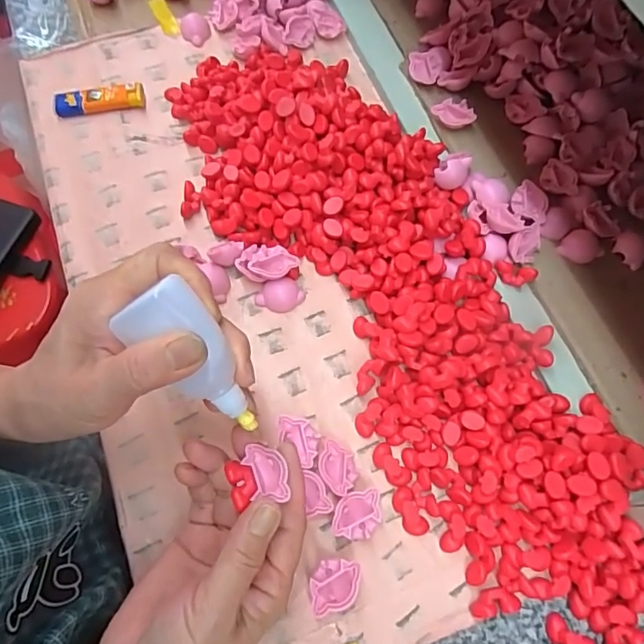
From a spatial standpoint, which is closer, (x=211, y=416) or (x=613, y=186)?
(x=211, y=416)

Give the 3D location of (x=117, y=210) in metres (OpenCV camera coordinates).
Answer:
(-0.172, -0.094, 0.422)

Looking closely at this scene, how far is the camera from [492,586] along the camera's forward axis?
1.053ft

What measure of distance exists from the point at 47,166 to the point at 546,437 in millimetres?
466

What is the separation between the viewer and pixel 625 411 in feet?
1.18

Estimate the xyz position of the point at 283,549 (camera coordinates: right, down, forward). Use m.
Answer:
(-0.022, 0.128, 0.282)

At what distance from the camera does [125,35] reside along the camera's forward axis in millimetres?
501

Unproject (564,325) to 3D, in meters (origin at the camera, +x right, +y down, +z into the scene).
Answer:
(0.187, 0.003, 0.386)

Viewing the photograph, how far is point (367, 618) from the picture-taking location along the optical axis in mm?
313

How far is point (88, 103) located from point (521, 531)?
50.1 centimetres

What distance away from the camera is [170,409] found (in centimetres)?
36.1

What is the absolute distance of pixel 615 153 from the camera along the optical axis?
438 millimetres

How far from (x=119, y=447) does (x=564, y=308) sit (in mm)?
349

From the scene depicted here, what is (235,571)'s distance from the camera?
0.25m

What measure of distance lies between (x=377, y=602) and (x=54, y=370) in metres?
0.24

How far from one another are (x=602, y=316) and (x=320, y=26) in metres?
0.39

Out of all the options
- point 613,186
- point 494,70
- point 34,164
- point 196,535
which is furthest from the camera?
point 34,164

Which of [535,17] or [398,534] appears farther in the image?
[535,17]

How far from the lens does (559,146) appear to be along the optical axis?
1.427 feet

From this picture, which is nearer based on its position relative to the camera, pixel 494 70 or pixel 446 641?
pixel 446 641

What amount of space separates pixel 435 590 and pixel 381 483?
7.3cm

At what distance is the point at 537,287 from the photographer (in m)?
0.40

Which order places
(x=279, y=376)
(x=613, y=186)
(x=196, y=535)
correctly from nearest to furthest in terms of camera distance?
(x=196, y=535)
(x=279, y=376)
(x=613, y=186)
